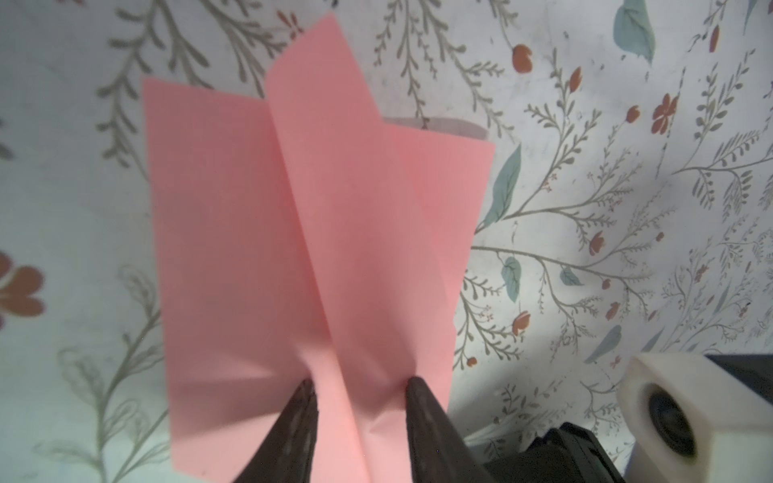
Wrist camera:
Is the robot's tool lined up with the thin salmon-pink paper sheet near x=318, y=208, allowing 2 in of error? nope
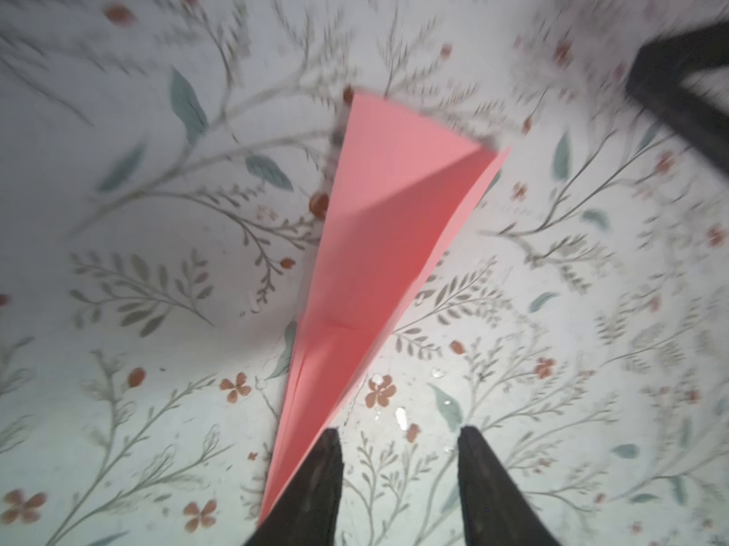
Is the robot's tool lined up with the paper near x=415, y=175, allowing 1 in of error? nope
